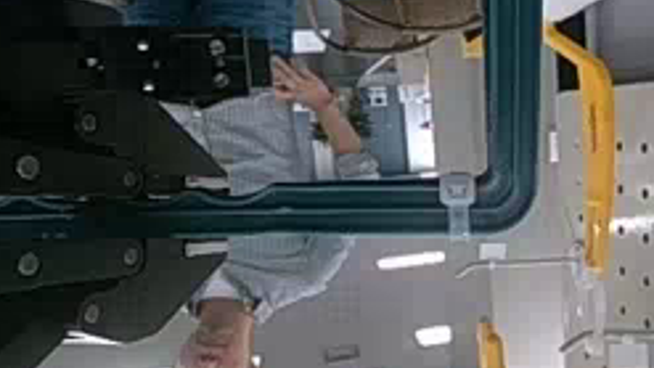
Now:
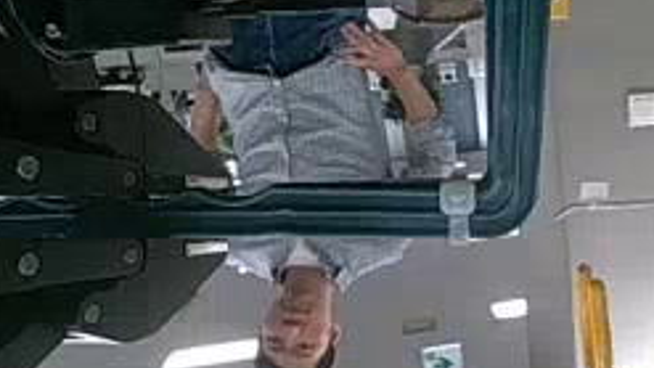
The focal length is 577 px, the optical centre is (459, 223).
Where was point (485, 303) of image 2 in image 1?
[411, 329]
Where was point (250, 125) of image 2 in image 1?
hidden
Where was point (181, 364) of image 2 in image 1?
out of view
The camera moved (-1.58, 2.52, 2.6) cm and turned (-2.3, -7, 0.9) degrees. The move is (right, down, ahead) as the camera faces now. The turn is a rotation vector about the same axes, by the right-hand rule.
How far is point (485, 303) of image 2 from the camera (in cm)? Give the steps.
In image 1: (411, 329)
Lens distortion: small
Without the rotation = (411, 329) rotated by (2.3, 7, -0.9) degrees = (483, 305)
Shift in x = 483 - 485 = -2 px, too small to triangulate
Estimated depth ~ 340.1 cm
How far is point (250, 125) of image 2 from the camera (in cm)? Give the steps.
In image 1: hidden, so can't triangulate
Estimated depth ~ 132.4 cm
